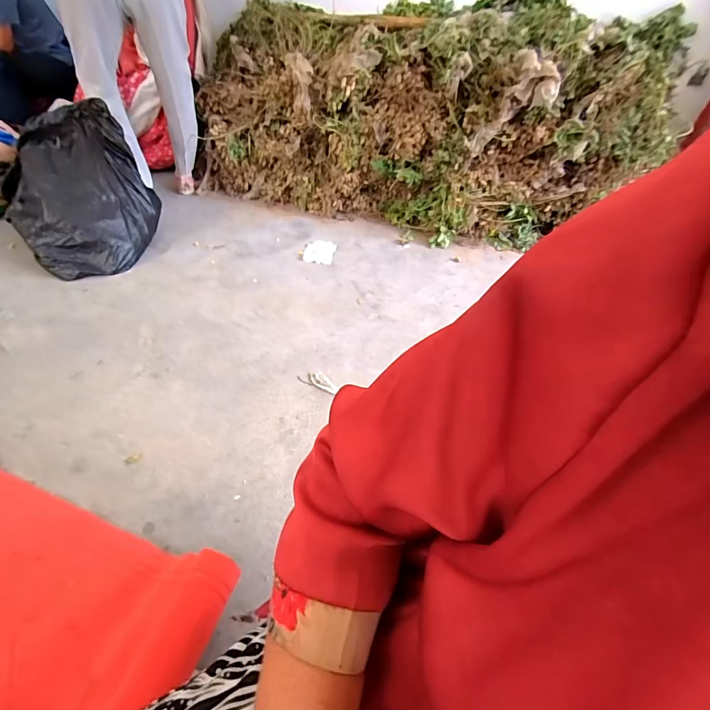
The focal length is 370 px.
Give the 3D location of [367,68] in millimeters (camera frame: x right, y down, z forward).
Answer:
(47, -1160, 1428)

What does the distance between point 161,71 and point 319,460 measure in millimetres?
1667

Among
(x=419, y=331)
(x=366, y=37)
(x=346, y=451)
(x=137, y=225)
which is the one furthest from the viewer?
(x=366, y=37)

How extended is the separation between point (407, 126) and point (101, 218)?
1.220 metres

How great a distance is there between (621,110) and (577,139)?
0.726 ft

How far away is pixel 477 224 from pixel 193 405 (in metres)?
1.353

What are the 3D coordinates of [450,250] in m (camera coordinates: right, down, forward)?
(0.386, -0.440, 1.532)

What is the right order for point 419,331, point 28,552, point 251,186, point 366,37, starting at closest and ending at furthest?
point 28,552
point 419,331
point 366,37
point 251,186

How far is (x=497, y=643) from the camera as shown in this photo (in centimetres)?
16.6

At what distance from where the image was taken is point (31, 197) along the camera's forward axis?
42.69 inches

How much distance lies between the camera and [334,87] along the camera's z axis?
1.406 m

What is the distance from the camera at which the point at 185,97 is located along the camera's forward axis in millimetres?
1375

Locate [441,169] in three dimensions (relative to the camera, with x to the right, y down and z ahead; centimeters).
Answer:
(35.4, -78.0, 152.3)

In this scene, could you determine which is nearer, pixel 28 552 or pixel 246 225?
pixel 28 552

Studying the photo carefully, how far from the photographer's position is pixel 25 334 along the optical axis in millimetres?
969

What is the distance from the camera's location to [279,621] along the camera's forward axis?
9.07 inches

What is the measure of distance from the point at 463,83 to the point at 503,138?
265mm

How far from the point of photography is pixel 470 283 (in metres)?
1.344

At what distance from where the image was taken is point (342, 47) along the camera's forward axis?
144.8 cm

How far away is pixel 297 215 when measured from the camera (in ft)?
5.379

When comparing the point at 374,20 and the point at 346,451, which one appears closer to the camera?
the point at 346,451

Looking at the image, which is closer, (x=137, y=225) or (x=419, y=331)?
(x=419, y=331)

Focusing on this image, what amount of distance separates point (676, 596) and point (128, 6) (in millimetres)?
1727
